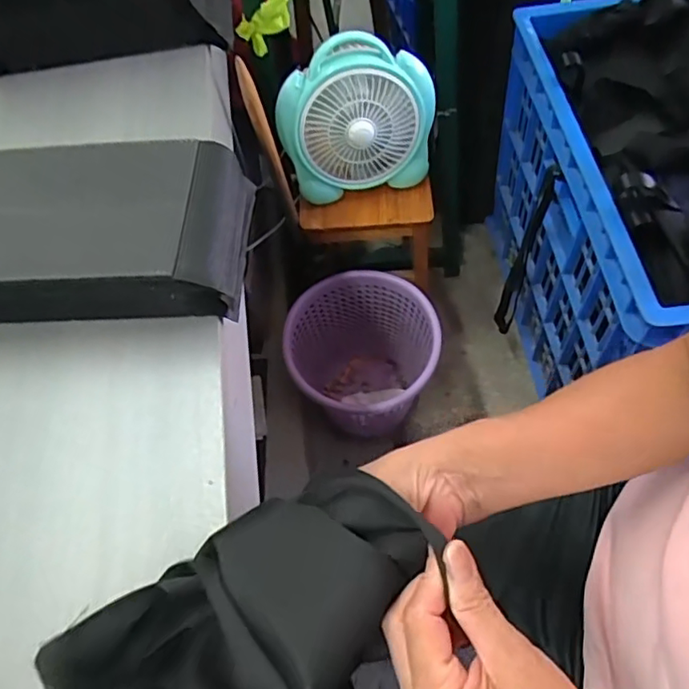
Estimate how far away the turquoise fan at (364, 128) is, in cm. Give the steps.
Endpoints: (335, 33), (335, 202)
Real size ~ 26.5 cm
Size in the image = 202 - 33 = 169 px
Focal length ~ 580 px
Distance from the camera = focal length * real size / size in the image = 580 * 26.5 / 169 = 90.9 cm
